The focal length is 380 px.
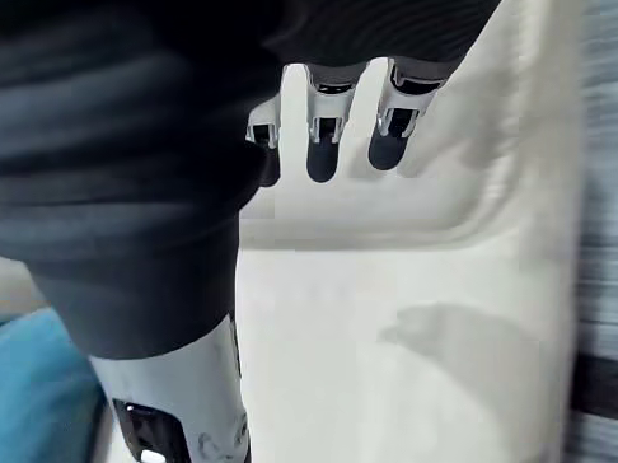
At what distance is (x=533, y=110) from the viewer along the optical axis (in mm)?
193

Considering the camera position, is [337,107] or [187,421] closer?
[187,421]

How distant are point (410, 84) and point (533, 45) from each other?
0.098 m

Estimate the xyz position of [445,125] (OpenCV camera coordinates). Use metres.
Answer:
(0.067, -0.052, 0.203)

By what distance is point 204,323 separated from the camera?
6.5 cm

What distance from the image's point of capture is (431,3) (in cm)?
6.9

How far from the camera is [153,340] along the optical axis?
6.1cm

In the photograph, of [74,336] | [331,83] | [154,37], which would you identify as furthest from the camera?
[331,83]

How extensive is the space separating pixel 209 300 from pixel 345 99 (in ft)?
0.371

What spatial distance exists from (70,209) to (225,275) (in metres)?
0.027

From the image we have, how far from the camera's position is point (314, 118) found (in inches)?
6.44

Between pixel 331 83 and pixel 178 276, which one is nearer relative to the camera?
pixel 178 276

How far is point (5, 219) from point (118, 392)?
0.114ft

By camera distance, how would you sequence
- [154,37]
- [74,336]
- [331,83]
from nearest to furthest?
[154,37] < [74,336] < [331,83]

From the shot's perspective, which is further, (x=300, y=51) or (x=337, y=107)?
(x=337, y=107)

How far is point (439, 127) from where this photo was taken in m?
0.204

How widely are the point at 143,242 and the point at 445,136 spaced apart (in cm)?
18.1

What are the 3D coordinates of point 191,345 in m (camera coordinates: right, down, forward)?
(-0.021, 0.020, 0.064)

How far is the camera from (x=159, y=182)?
5.1 cm

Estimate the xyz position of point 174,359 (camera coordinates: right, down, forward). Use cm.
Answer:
(-2.3, 2.2, 6.3)

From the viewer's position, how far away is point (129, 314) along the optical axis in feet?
0.193

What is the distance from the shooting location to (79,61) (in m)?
0.040
